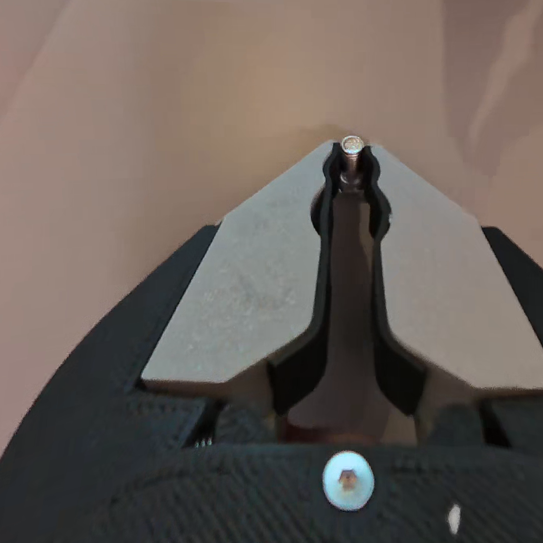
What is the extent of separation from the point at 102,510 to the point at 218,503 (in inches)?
0.50

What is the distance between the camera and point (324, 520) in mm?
53

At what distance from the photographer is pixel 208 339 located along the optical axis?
0.08 metres

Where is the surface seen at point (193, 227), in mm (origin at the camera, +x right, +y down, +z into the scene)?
(-27, -18, 161)

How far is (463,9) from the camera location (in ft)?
0.47

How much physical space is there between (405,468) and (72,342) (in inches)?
5.47

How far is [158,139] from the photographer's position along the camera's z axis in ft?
0.54

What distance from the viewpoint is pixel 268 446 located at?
60 millimetres

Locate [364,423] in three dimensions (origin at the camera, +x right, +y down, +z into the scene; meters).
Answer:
(0.032, 0.047, 0.146)

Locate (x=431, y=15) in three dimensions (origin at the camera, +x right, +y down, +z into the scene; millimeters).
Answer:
(63, -103, 145)

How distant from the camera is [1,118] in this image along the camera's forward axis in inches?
7.02

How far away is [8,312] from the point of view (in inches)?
6.79

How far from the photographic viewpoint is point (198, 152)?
0.16m

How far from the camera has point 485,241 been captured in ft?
0.28
